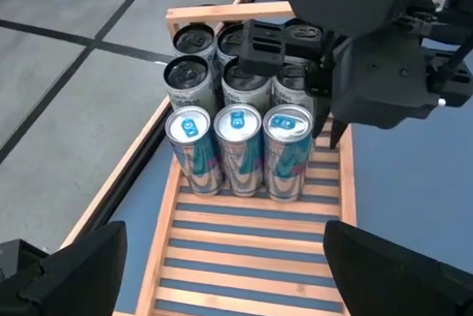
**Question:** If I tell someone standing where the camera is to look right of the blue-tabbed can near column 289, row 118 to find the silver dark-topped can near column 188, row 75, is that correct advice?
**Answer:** no

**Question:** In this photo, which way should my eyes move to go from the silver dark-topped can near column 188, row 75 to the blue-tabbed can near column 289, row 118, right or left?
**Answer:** right

